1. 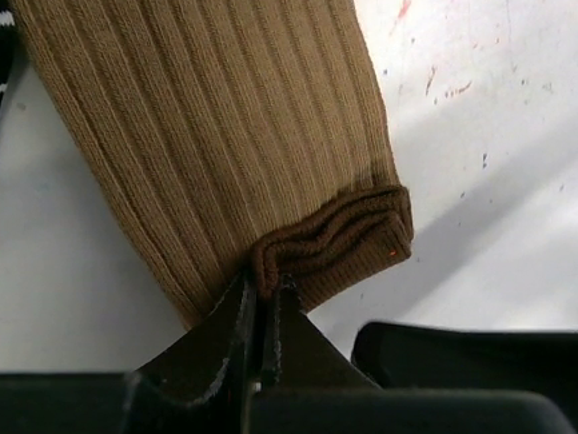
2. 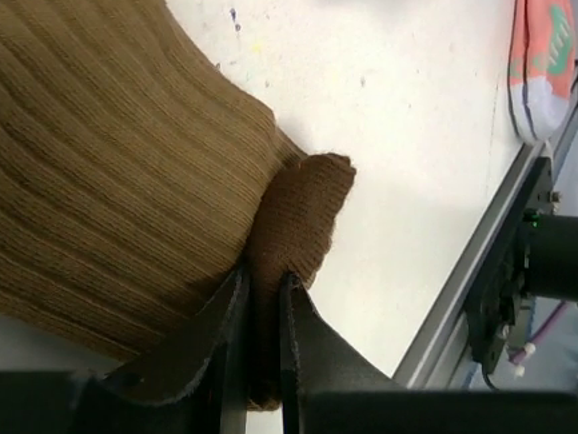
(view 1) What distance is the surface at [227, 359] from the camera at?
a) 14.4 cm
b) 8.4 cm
b)
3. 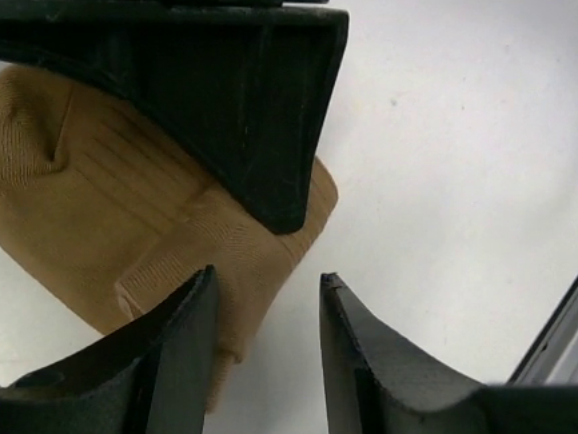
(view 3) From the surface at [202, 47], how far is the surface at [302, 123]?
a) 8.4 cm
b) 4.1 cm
b)
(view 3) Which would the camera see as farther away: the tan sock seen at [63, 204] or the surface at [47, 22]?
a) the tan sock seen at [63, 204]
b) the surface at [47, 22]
a)
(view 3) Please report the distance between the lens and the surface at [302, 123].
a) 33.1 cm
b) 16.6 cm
b)
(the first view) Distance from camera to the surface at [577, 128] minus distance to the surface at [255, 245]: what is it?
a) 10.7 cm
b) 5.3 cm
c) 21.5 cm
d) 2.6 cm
a)
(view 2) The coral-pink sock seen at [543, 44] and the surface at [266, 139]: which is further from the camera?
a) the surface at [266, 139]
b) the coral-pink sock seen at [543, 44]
b)
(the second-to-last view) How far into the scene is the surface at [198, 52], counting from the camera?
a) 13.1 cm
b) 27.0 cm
a)
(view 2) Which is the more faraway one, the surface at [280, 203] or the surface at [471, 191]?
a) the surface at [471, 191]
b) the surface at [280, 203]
a)
